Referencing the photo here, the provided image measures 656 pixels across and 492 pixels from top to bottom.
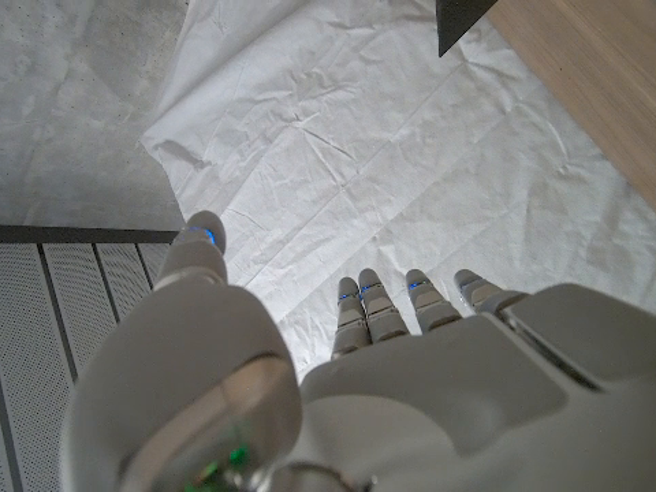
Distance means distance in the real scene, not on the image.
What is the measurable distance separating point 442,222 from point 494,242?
0.286 ft

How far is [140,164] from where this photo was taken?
4.155 feet

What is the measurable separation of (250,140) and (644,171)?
0.718 meters

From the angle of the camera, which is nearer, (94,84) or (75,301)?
(94,84)

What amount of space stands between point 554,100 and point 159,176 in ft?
4.739

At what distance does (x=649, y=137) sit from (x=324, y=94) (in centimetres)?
50.9

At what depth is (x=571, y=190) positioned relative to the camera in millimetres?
465

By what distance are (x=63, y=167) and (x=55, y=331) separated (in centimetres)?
54.9

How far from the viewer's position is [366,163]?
2.035ft

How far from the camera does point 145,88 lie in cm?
101.8

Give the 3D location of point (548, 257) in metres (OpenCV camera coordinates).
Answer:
(0.336, 0.017, 0.475)

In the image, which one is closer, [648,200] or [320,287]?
[648,200]

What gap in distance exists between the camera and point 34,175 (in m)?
1.019

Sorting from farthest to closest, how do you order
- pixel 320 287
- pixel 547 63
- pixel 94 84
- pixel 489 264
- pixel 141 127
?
pixel 141 127, pixel 94 84, pixel 320 287, pixel 489 264, pixel 547 63

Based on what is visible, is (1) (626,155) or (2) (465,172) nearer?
(1) (626,155)

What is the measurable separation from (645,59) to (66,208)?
5.374 ft

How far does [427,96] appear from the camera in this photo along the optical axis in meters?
0.565

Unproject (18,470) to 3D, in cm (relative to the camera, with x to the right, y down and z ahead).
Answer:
(-89.6, 59.8, 81.6)

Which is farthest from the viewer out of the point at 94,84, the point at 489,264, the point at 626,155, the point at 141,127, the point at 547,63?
the point at 141,127

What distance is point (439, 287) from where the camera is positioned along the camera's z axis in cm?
54.6

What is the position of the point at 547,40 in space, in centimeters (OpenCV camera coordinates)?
(27.4, -23.6, 40.1)

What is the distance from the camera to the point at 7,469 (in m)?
0.800

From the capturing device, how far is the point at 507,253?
499 mm
